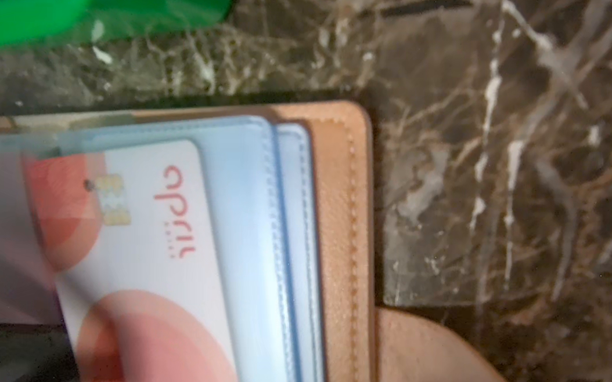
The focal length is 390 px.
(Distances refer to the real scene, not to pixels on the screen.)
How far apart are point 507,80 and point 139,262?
3.37 inches

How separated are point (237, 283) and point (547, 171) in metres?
0.065

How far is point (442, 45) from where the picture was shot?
0.242 feet

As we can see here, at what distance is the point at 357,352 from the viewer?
0.267 feet

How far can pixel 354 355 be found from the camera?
0.082m

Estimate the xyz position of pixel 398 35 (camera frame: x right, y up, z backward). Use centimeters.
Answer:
(1.8, 2.8, -7.7)

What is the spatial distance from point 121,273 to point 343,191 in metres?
0.056

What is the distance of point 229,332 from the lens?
8.8 centimetres

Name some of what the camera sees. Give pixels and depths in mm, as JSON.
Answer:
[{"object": "card holder", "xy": [345, 234], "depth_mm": 79}]

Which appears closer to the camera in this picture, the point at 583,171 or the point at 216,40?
the point at 583,171

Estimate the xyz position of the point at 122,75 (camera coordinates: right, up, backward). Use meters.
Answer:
(-0.045, 0.026, -0.109)

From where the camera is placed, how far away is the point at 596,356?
6.6 cm

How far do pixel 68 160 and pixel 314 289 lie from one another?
0.063 m

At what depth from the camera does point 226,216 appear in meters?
0.083

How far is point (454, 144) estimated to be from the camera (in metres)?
0.074

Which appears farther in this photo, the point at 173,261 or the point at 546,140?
the point at 173,261

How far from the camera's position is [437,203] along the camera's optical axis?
0.077m

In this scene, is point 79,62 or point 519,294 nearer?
point 519,294
